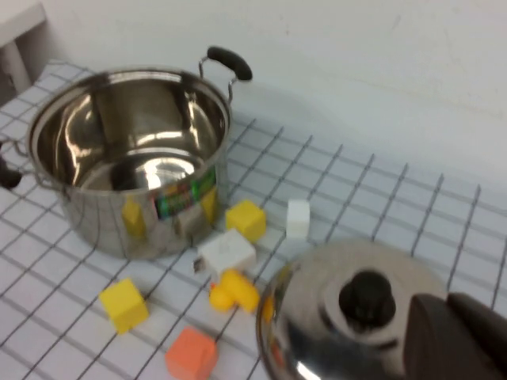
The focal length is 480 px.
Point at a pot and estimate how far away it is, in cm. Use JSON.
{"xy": [131, 159], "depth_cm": 66.2}
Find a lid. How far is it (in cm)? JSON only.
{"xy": [349, 317], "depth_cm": 46.5}
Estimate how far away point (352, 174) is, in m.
0.676
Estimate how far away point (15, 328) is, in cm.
51.5
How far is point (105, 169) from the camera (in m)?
0.646
